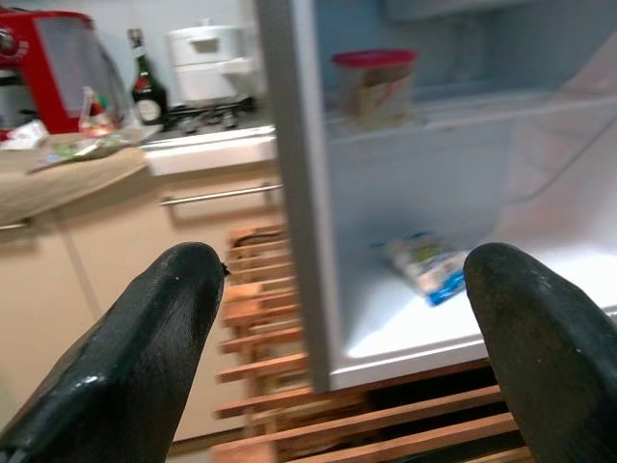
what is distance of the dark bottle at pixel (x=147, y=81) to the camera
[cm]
98.6 cm
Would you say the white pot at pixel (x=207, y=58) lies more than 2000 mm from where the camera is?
nope
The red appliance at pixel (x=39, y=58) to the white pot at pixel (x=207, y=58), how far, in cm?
37.1 cm
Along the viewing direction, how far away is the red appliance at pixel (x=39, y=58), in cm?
87.1 cm
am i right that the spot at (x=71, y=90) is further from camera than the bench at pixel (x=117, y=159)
yep
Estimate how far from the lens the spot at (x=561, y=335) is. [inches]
2.6 in
